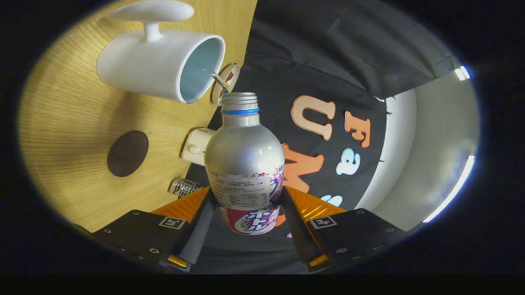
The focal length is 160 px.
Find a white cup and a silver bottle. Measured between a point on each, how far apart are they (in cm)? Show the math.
White cup: pixel (152, 61), depth ≈ 8.0 cm
Silver bottle: pixel (245, 158), depth ≈ 9.9 cm
Offset in the image plane ≈ 9.4 cm
Depth offset = 9.9 - 8.0 = 1.9 cm
Total distance = sqrt(offset in the image plane^2 + depth offset^2) = sqrt(9.4^2 + 1.9^2) = 9.6 cm
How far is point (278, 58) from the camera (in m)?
0.834
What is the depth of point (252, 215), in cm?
11.3
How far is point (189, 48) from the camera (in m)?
0.082
